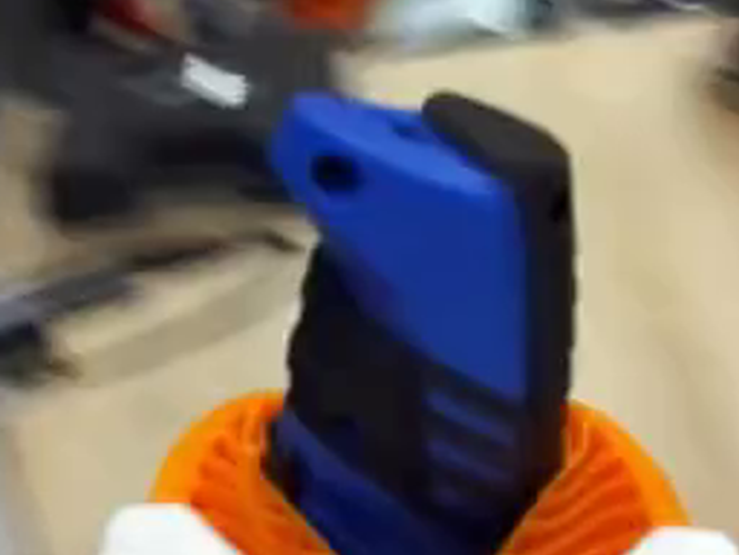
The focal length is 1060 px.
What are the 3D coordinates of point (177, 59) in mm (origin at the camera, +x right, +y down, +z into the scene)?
(-141, -160, 791)

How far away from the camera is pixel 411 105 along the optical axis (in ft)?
2.821

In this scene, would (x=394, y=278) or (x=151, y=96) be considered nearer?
(x=394, y=278)

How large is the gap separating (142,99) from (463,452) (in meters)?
0.646

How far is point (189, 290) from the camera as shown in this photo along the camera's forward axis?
0.730 meters

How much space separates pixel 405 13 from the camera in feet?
3.268

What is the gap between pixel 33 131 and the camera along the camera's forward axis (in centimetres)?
86.4

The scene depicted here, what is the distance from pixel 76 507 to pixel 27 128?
1.228ft

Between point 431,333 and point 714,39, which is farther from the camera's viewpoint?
point 714,39

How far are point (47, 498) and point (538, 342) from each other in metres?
0.537

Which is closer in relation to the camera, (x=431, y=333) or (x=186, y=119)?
(x=431, y=333)

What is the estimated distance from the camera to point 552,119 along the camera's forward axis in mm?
831

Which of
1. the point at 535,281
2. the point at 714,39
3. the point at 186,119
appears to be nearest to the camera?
the point at 535,281

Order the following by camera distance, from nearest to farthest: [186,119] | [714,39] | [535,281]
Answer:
[535,281]
[186,119]
[714,39]

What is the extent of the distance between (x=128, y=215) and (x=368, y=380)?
2.073 ft

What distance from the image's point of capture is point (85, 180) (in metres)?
0.733

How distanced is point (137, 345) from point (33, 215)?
0.164 m

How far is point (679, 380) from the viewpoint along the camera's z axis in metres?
0.651

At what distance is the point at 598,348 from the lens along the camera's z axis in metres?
0.672

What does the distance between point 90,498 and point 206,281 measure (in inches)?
7.07

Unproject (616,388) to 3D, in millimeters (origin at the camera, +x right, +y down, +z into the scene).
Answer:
(153, 69, 650)

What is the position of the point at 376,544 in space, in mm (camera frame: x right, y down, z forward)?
(1, 41, 159)

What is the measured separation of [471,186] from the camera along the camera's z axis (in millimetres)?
140
